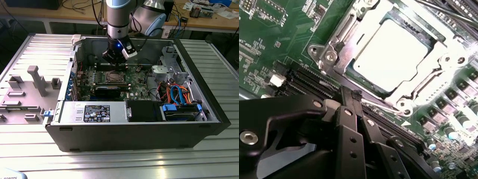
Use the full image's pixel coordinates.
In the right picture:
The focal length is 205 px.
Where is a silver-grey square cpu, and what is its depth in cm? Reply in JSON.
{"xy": [389, 55], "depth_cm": 14.4}
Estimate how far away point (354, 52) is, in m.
0.145
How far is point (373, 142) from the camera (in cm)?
10.5
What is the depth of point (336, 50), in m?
0.147
